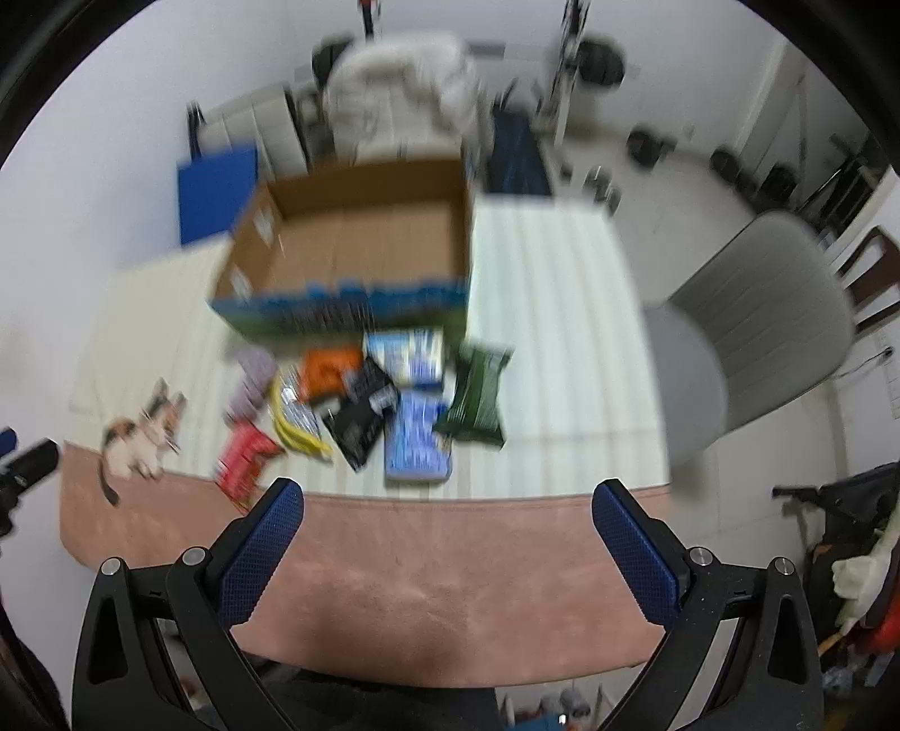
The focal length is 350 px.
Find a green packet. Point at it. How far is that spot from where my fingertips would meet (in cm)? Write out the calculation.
Where the fingertips would meet: pixel (450, 478), depth ≈ 12.9 cm
Green packet: pixel (473, 417), depth ≈ 36.5 cm
Forward = object depth - fingertip depth = 36.5 - 12.9 = 23.6 cm
Right of the fingertips ≈ 2.6 cm
Down from the fingertips ≈ 0.1 cm
Total distance = sqrt(forward^2 + right^2 + down^2) = sqrt(23.6^2 + 2.6^2 + 0.1^2) = 23.7 cm
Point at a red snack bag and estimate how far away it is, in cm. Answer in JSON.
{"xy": [248, 450], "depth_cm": 37.1}
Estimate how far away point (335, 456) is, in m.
0.388
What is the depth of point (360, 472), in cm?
38.0
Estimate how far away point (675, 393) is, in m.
0.675
